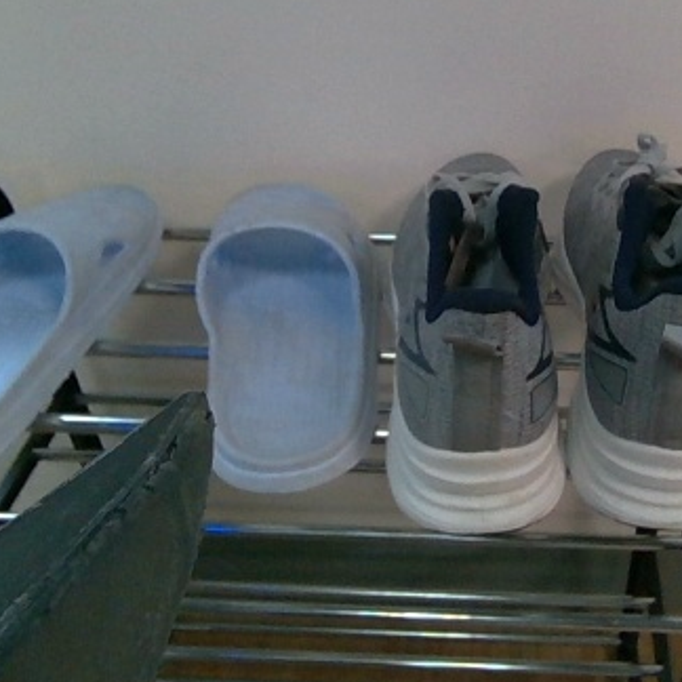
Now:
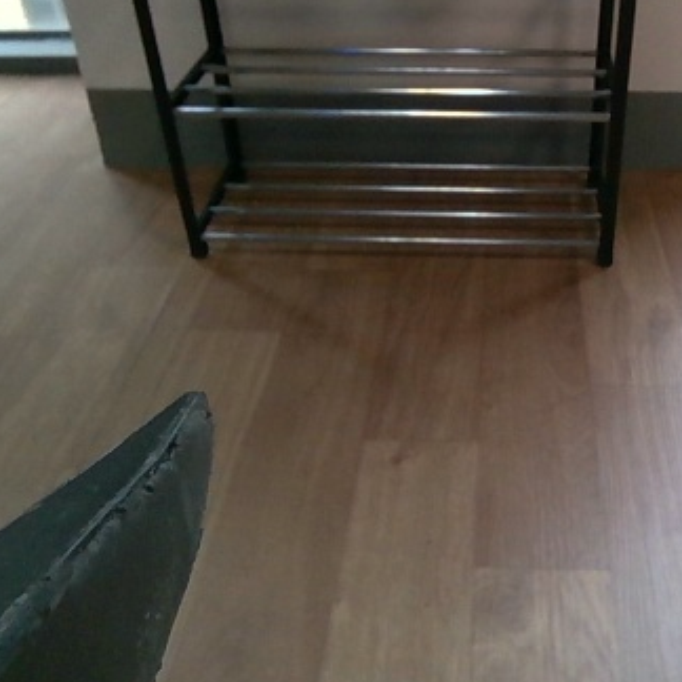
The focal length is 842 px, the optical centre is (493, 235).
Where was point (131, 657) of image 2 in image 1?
on the gripper
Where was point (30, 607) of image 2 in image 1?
on the gripper
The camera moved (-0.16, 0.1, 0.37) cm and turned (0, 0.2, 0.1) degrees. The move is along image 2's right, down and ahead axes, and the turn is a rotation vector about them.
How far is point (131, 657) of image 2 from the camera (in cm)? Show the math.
Same point in image 1: it moves with the camera, so can't triangulate
Depth ≈ 8.1 cm
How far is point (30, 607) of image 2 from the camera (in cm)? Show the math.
Same point in image 1: it moves with the camera, so can't triangulate
Depth ≈ 6.6 cm
